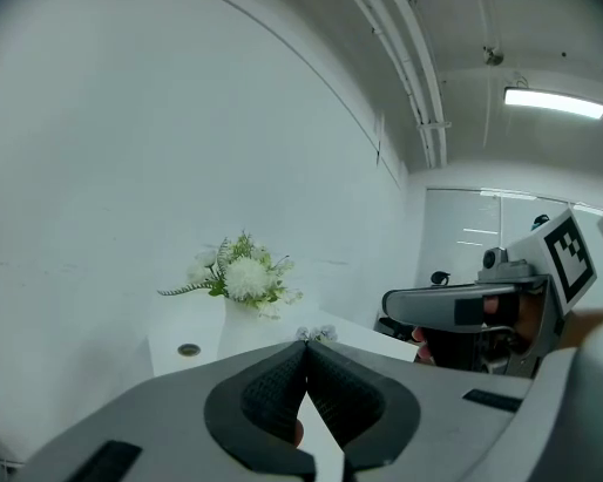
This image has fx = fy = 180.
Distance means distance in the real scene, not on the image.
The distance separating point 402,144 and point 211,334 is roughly 374 centimeters.
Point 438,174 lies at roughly 269 centimeters from the camera.
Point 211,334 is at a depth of 60 centimeters.
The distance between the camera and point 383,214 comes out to 190 centimeters.
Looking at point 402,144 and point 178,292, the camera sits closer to point 178,292.
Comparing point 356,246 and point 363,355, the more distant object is point 356,246.
